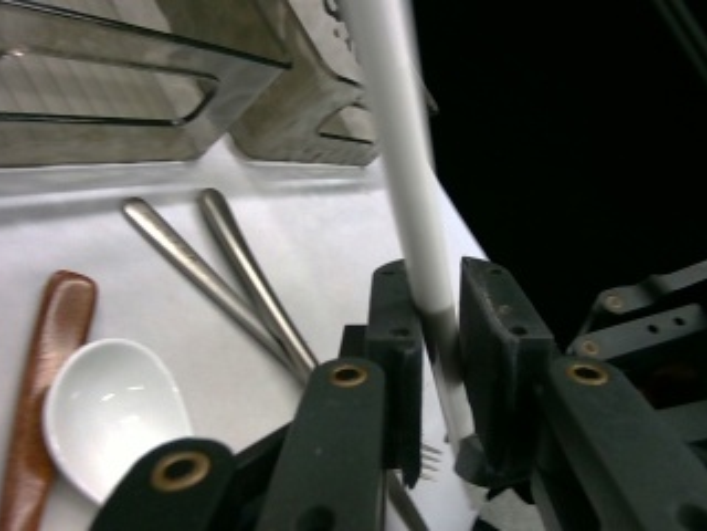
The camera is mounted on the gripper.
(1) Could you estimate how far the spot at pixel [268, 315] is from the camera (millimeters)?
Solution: 231 millimeters
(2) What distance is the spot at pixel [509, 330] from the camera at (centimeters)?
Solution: 7.5 centimeters
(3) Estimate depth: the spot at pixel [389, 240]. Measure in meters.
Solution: 0.375 meters
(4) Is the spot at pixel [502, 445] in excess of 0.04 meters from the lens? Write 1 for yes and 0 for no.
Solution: 1
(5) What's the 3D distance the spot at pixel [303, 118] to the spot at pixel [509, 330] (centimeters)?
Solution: 22.7 centimeters
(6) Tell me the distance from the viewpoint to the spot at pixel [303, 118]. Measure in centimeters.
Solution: 27.5 centimeters
